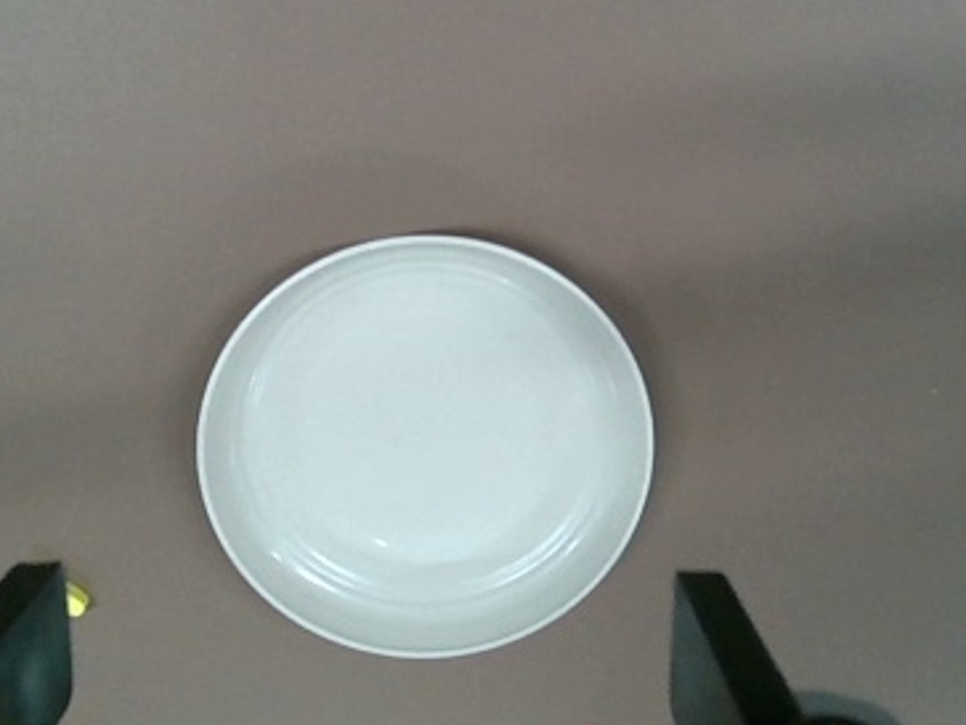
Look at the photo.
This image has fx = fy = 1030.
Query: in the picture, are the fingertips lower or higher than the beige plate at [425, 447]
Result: lower
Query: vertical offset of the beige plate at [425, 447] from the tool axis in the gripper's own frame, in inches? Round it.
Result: down by 3 inches
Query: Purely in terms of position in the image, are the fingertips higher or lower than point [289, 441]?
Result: lower
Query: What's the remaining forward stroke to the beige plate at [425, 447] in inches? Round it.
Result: 12 inches
